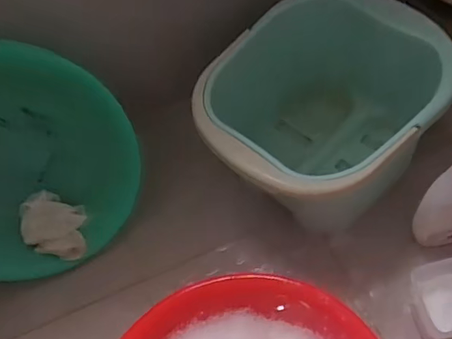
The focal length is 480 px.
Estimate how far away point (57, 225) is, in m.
0.778
